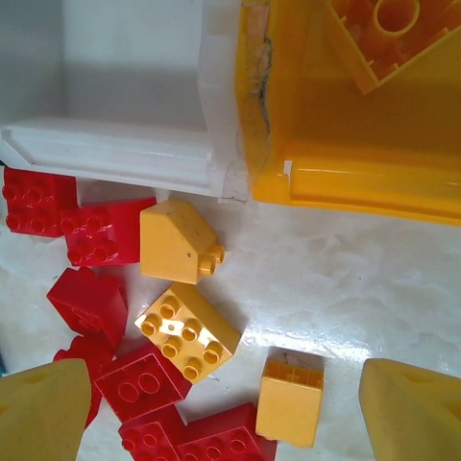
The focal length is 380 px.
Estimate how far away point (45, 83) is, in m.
0.184
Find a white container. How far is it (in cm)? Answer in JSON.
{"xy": [112, 90], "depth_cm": 19.0}
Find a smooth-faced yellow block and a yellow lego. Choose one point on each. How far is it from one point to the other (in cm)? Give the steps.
Smooth-faced yellow block: at (292, 389), depth ≈ 19.3 cm
Yellow lego: at (181, 324), depth ≈ 19.6 cm
Difference across the image ≈ 6.6 cm
Depth difference = 19.6 - 19.3 = 0.3 cm
Straight-line distance = √(difference across the image² + depth difference²) = √(6.6² + 0.3²) = 6.6 cm
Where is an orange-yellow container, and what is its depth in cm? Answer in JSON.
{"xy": [430, 148], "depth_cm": 15.9}
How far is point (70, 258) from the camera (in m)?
0.199
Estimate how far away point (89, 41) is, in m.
0.187
